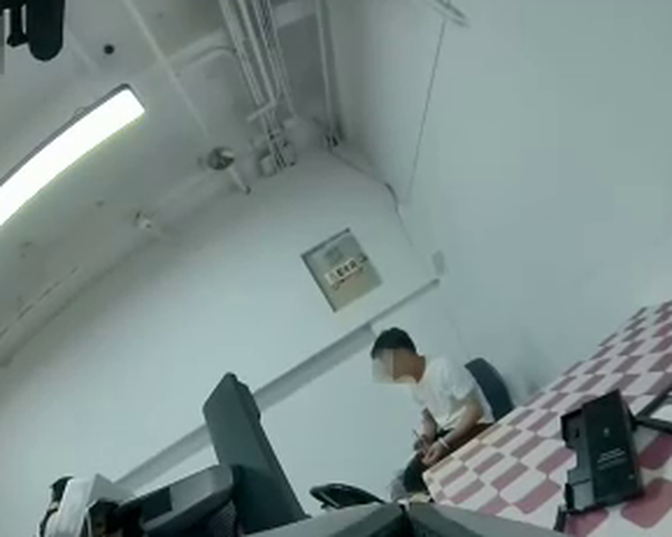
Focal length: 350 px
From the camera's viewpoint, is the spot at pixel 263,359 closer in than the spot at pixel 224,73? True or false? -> False
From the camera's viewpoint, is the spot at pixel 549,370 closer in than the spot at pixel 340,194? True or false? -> True
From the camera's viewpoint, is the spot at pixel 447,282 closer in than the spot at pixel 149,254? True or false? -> True
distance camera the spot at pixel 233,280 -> ~3.01 meters
